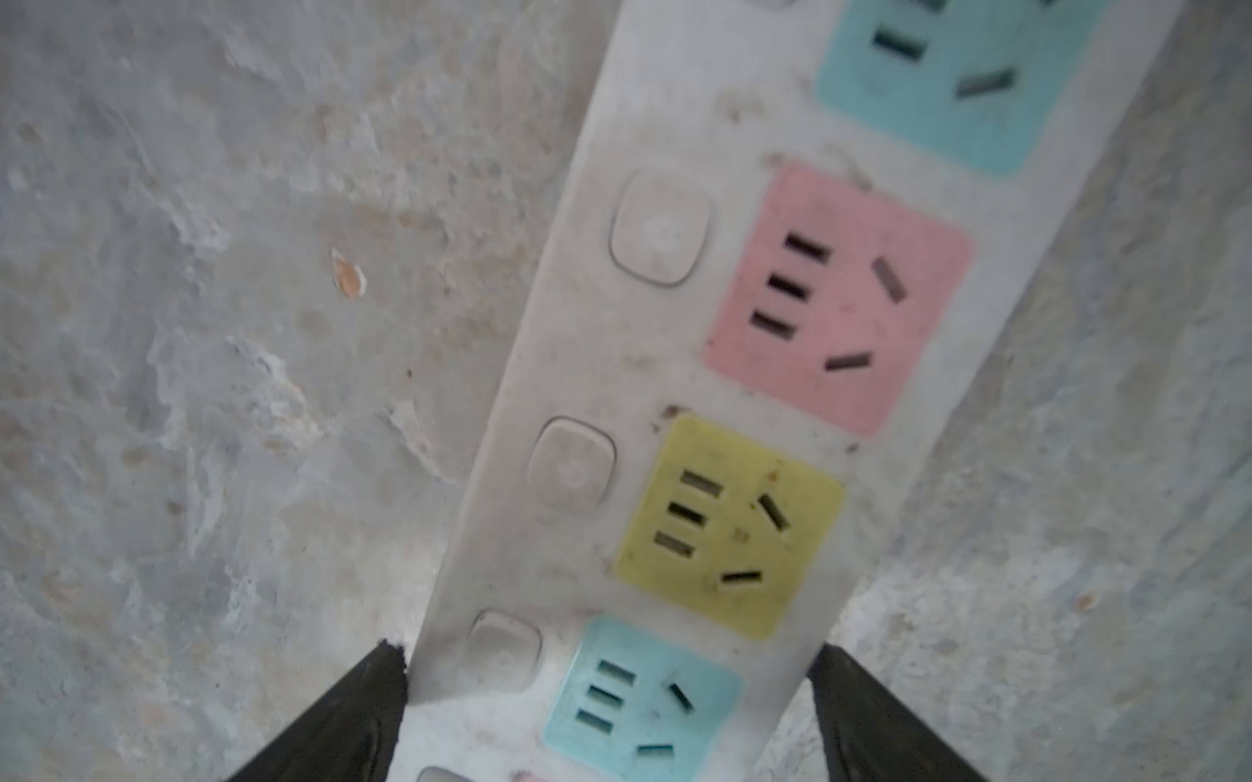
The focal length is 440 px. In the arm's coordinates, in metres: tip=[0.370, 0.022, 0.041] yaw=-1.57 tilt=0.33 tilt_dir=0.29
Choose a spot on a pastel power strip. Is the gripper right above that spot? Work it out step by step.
Pastel power strip: pixel (793, 253)
Going straight down, the gripper lands at: (609, 665)
Gap right in the picture ≈ 0.029 m
Gap up in the picture ≈ 0.077 m
Picture right, in the arm's axes = (cos(yaw), sin(yaw)) = (cos(-1.57), sin(-1.57)) = (0.001, -1.000)
Picture up, in the arm's axes = (-sin(yaw), cos(yaw)) = (1.000, 0.001)
Move = gap right * picture right + gap up * picture up = 0.029 * (0.001, -1.000) + 0.077 * (1.000, 0.001) = (0.077, -0.029) m
Target = tip + move = (0.370, 0.022) + (0.077, -0.029) = (0.447, -0.007) m
Distance to move = sqrt(0.077^2 + (-0.029)^2) = 0.082 m
Lined up (within 0.02 m)? 0.082 >= 0.02, so no
